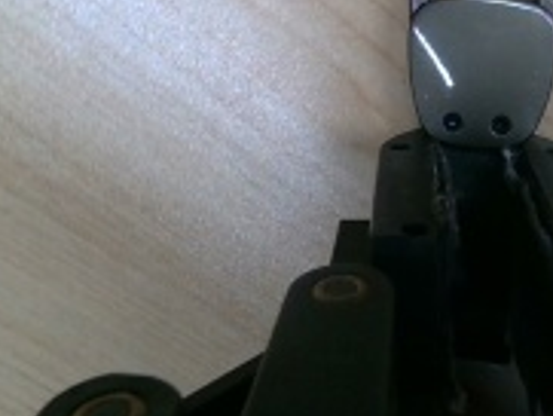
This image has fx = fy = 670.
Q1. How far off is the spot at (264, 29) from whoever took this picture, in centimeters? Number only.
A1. 10.1

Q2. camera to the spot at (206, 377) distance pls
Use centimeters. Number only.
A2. 12.5

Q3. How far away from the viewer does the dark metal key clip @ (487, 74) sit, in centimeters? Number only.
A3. 7.5

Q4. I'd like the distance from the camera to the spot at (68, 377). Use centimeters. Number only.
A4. 13.1

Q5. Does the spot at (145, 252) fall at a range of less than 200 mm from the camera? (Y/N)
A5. Y

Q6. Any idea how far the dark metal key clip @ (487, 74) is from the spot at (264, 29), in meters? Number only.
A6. 0.039

